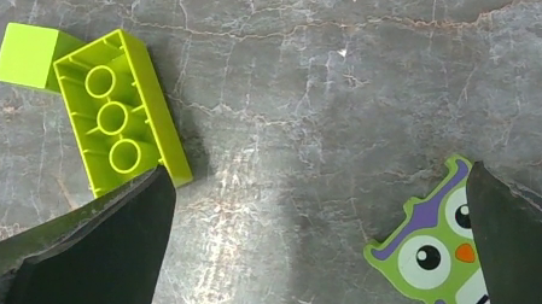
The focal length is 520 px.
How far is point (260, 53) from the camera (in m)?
0.215
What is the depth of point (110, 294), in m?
0.106
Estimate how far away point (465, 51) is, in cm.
20.0
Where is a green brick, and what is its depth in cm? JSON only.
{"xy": [38, 45], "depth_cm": 20.7}
